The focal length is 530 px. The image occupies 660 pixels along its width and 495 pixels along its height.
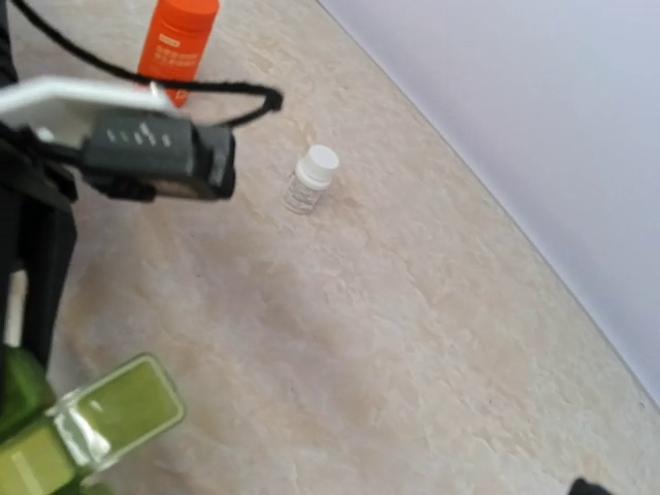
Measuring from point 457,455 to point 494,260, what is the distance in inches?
9.57

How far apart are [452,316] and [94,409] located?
1.220 ft

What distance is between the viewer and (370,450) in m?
0.366

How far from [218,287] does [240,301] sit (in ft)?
0.066

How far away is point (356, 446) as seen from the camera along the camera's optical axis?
0.364 metres

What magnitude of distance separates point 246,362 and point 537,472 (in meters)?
0.274

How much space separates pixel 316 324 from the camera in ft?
1.345

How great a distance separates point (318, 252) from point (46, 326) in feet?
0.935

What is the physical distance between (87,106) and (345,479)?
0.944 ft

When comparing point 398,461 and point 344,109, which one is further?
point 344,109

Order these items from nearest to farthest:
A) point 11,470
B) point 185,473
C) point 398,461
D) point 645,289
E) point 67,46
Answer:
point 11,470 → point 185,473 → point 398,461 → point 67,46 → point 645,289

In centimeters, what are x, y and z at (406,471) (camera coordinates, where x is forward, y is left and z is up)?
(36.8, -6.0, -16.5)

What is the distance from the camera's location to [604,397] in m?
0.523

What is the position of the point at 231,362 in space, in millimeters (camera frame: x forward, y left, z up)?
(358, 65, -80)

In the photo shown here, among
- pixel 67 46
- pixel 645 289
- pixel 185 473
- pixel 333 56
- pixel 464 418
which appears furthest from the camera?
pixel 333 56

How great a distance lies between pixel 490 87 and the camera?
2.108ft

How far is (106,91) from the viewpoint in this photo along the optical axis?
0.565 feet

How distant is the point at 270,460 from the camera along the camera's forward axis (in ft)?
1.081

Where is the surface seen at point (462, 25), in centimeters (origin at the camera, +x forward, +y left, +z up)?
(64.2, -17.9, 28.9)

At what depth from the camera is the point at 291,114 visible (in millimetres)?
553

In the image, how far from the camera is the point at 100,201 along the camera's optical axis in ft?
1.258

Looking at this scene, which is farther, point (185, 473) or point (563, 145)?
point (563, 145)

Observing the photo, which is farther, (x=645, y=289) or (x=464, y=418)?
(x=645, y=289)
